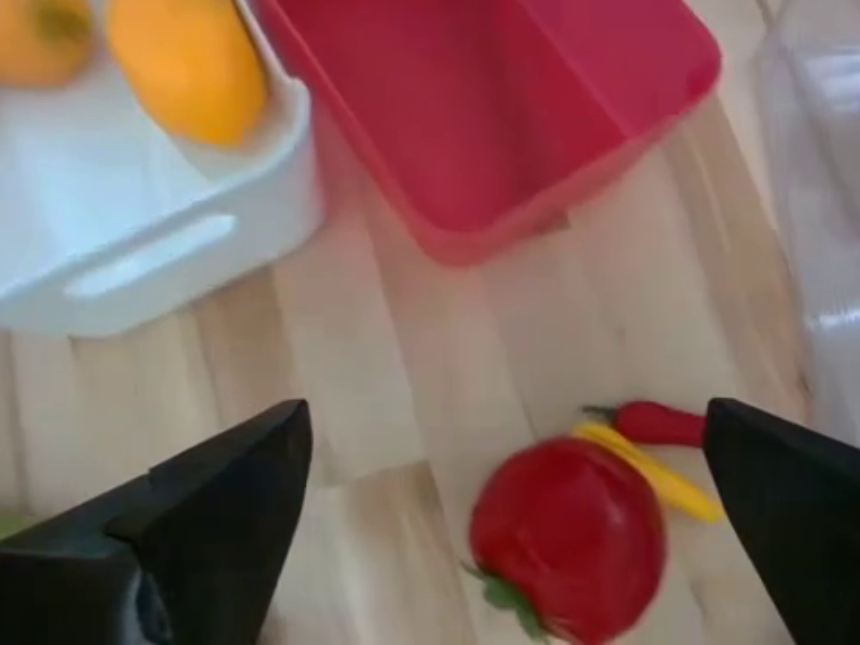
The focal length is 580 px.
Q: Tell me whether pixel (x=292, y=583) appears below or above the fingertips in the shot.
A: Pixel (x=292, y=583) appears below the fingertips in the shot.
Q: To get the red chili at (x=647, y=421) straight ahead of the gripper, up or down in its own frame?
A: Go down.
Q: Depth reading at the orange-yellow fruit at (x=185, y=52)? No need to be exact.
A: It's 217 mm away.
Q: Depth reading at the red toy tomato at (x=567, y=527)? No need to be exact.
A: It's 176 mm away.
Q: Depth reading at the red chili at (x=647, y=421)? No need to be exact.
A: It's 234 mm away.
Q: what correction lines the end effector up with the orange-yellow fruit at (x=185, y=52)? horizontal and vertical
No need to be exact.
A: Translate 113 mm left and 79 mm up.
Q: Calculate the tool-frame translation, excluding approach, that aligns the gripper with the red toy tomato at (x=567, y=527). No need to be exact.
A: You'd move 24 mm right and 61 mm down.
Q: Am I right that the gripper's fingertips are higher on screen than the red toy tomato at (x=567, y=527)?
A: Yes.
